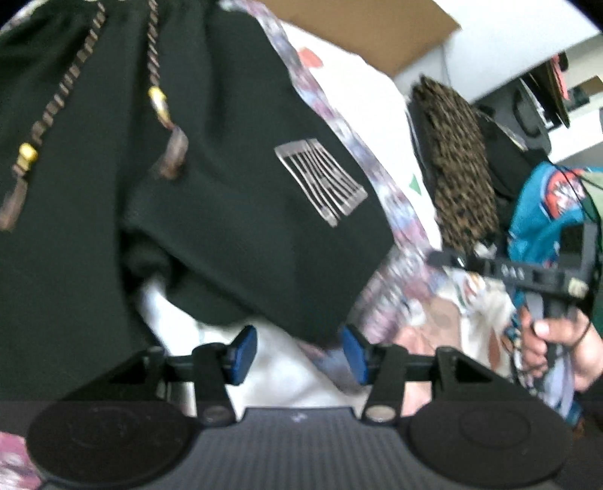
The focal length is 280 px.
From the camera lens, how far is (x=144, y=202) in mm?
142

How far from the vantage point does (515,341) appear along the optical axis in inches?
15.65

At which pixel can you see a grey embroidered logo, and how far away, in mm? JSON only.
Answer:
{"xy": [320, 181], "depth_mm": 240}

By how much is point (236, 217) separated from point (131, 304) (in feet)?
0.292

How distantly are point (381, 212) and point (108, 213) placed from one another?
246 millimetres

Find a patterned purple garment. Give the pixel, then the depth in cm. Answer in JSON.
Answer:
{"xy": [381, 196], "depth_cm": 28.6}

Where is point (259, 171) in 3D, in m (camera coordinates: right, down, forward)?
(-0.034, -0.072, 0.210)

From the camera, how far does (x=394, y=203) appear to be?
0.290 metres

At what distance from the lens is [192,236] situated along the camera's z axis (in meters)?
0.150

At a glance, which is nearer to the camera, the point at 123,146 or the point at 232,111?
the point at 123,146

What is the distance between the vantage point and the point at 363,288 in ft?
0.786

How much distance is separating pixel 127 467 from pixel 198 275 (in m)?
0.133

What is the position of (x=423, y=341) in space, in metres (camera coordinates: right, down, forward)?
(0.133, 0.086, 0.279)

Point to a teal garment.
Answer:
[547,211]

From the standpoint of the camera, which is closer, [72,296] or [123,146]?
[72,296]

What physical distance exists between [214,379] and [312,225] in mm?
163

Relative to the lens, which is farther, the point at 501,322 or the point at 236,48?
the point at 501,322

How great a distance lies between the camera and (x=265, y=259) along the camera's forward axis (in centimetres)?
18.0

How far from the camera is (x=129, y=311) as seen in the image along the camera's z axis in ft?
0.439

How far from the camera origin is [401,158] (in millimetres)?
349
